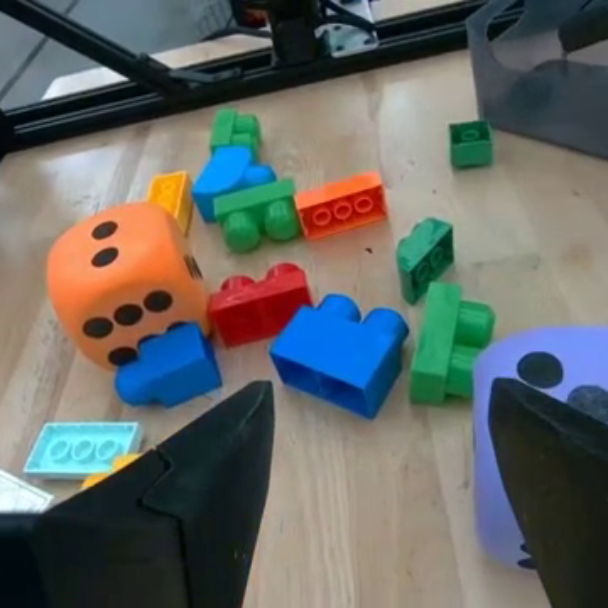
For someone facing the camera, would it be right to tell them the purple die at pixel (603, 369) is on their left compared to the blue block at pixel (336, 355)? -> Yes
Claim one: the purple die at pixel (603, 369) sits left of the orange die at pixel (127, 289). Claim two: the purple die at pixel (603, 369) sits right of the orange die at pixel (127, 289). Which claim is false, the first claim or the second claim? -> The first claim
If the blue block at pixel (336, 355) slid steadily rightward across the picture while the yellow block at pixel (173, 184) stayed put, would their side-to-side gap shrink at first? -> No
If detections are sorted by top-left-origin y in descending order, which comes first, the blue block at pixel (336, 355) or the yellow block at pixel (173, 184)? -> The blue block
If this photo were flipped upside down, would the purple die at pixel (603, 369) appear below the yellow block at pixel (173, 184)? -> No
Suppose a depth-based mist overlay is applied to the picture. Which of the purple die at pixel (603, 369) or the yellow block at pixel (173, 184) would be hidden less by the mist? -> The purple die
